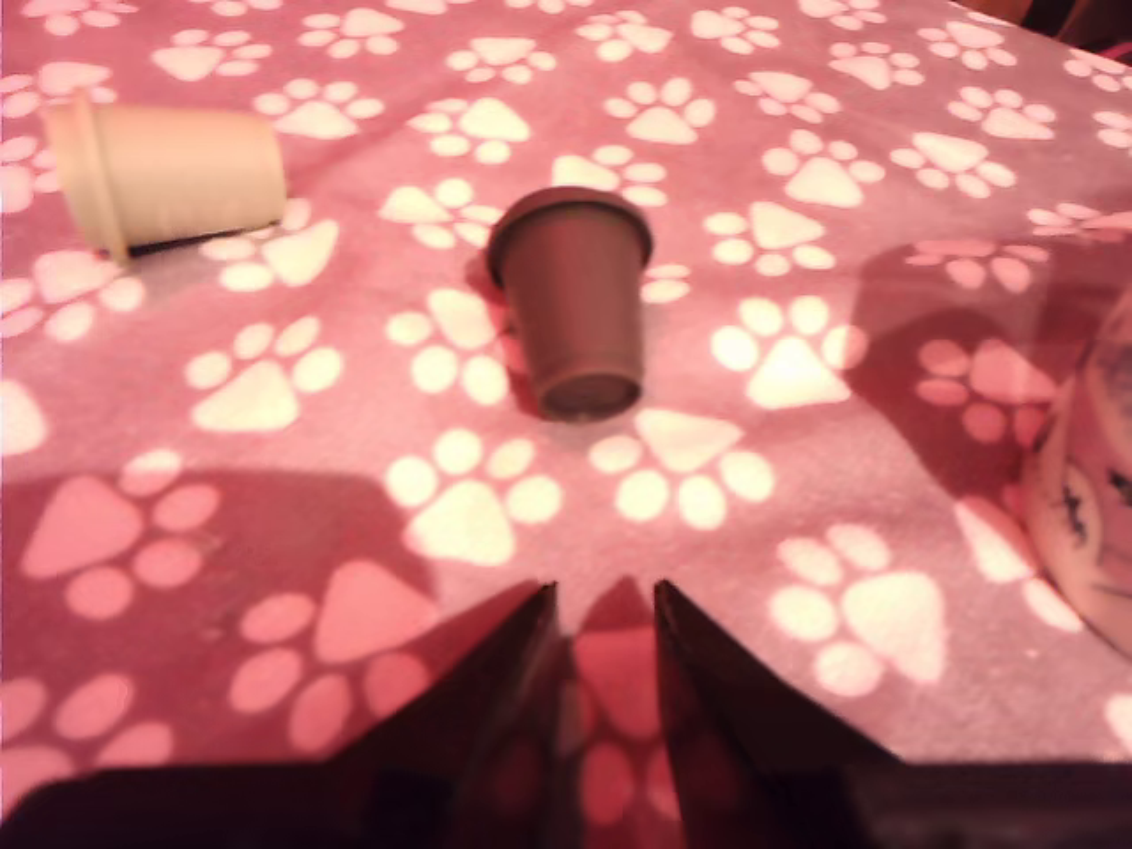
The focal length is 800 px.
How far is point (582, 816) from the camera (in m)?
0.118
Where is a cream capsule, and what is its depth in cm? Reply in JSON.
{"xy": [168, 172], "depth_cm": 17.0}
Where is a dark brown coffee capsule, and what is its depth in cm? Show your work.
Pixel: (570, 299)
Edges: (561, 188), (561, 420)
Apparent size = 420 − 188 = 232 px
Physical size ≈ 4.6 cm
Depth = focal length × physical size / apparent size = 800 × 4.6 / 232 = 15.9 cm
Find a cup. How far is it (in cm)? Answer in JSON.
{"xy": [1090, 515], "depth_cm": 13.7}
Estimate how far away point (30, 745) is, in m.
0.118
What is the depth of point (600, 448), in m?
0.159
